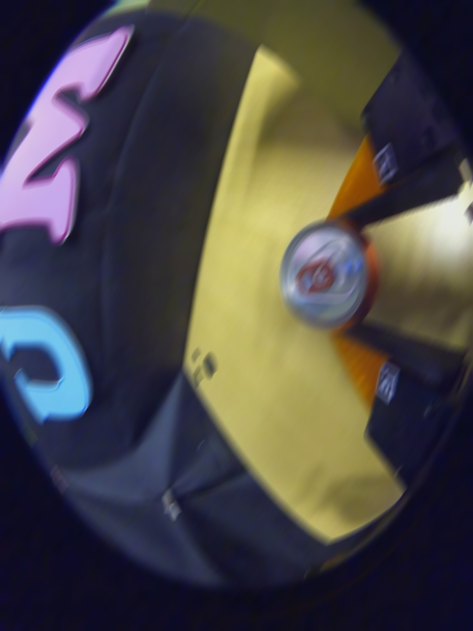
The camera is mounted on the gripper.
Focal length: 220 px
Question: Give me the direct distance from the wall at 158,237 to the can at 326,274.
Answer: 35.6 cm

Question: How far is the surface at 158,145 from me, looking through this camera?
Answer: 23.5 cm

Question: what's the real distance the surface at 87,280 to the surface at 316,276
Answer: 36.2 cm

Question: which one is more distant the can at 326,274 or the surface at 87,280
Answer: The surface at 87,280

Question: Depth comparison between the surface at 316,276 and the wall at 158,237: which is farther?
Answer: The wall at 158,237

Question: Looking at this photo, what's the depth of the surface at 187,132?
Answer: 26.0 cm

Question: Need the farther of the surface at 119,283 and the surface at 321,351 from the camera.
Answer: The surface at 119,283

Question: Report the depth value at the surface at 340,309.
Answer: 8.8 cm

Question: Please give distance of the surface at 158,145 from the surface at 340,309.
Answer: 36.3 cm

